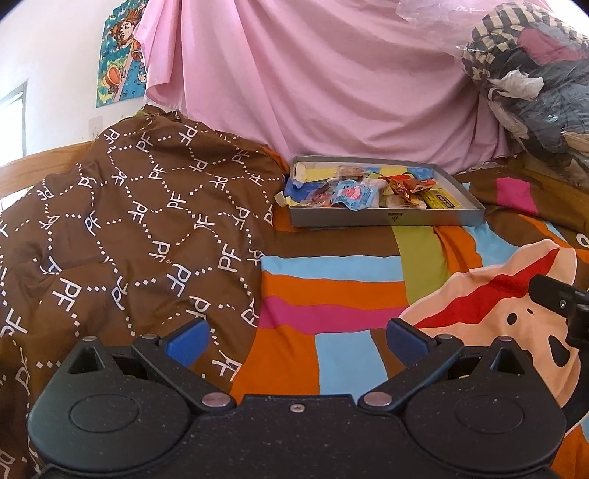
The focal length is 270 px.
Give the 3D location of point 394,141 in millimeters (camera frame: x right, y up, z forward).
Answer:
(230, 267, 586)

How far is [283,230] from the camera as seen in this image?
0.444 m

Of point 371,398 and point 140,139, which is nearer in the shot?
point 371,398

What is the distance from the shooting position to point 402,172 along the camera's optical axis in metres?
0.594

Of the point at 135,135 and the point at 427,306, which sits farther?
the point at 135,135

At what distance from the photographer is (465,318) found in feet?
0.953

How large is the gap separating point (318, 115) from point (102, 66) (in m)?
0.709

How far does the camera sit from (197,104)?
0.538 m

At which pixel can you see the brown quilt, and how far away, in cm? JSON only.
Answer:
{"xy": [147, 228], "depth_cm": 32.4}

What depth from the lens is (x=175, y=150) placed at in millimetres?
401

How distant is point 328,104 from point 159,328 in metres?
0.568

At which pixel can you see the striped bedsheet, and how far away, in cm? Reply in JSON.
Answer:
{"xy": [324, 283], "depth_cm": 34.1}

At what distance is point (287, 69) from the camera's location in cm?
53.3

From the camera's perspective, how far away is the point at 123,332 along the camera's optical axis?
0.722ft

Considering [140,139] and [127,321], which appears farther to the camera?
[140,139]

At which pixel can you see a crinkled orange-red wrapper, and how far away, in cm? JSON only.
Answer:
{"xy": [403, 186], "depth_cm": 46.0}

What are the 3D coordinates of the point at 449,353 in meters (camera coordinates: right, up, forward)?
(0.052, -0.034, 0.080)

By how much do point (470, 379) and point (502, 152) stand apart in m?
0.756

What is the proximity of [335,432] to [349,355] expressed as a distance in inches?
8.64

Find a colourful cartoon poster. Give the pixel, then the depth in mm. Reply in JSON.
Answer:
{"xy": [120, 55], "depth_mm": 530}

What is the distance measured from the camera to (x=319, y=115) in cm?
56.6

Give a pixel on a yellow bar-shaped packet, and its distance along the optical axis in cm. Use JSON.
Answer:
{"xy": [441, 200], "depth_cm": 44.3}
